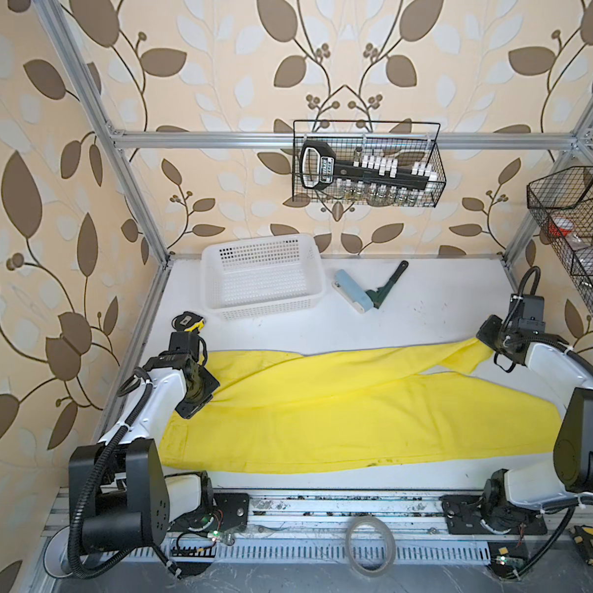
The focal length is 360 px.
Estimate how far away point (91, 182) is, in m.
0.910
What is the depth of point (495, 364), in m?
0.803
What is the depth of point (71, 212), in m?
0.824
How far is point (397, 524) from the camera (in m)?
0.745
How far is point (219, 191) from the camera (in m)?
1.068
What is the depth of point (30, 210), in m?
0.724
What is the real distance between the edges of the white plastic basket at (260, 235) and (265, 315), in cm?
27.4
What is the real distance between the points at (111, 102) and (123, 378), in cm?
70.8
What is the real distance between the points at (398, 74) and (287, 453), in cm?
90.2
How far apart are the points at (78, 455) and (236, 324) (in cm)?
66.0
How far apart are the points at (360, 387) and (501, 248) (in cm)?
73.3
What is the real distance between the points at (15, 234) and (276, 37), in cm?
65.4
